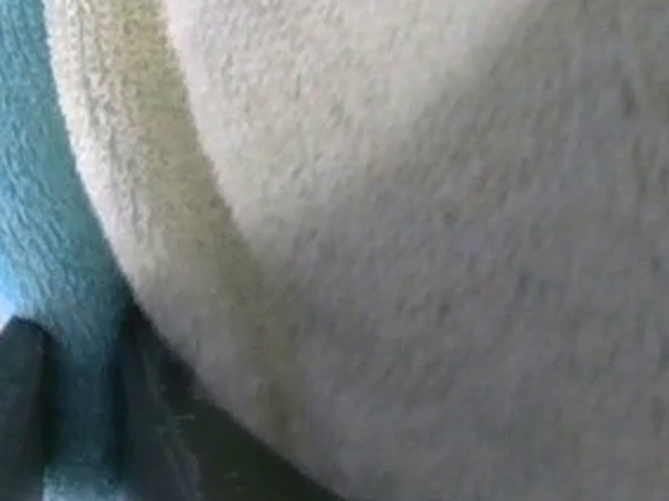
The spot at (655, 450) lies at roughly 10 centimetres from the camera.
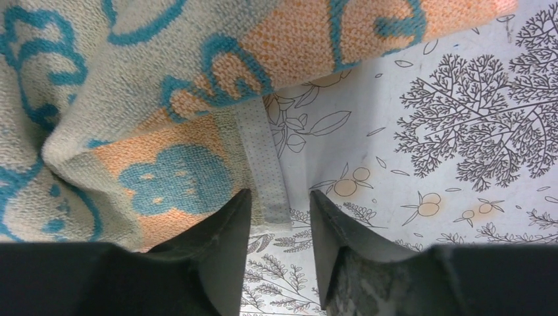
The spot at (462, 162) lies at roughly 14 centimetres from the camera.
